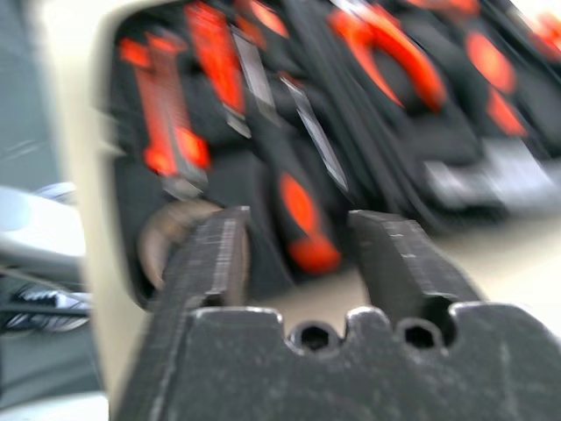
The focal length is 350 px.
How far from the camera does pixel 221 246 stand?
78mm

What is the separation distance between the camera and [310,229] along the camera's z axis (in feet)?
0.578

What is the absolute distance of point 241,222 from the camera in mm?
92

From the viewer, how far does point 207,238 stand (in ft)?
0.267

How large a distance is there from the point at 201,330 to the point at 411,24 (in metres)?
0.266

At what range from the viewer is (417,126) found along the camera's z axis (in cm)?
20.8

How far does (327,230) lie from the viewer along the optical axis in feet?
0.603

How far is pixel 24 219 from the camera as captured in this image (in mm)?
355

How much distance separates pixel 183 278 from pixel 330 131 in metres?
0.159

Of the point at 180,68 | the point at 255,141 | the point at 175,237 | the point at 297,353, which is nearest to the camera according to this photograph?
the point at 297,353

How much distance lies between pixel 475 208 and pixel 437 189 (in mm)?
21

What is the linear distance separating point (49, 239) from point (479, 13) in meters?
0.449

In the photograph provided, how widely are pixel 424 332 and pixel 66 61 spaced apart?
0.326 m

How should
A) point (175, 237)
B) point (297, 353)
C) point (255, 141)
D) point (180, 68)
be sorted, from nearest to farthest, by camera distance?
point (297, 353) < point (175, 237) < point (255, 141) < point (180, 68)

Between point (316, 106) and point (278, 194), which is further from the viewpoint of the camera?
point (316, 106)

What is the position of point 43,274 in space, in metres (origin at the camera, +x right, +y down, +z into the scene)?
(-0.255, 0.072, 0.375)

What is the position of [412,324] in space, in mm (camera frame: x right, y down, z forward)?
(24, 21, 61)

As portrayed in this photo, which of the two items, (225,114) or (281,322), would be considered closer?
(281,322)

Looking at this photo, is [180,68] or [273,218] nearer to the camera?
[273,218]

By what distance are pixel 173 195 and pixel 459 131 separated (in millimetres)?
170

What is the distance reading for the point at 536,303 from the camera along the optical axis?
17.7 centimetres

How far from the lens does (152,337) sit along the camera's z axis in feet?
0.212

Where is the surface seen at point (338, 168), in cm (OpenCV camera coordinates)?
(3.5, -2.3, 20.2)
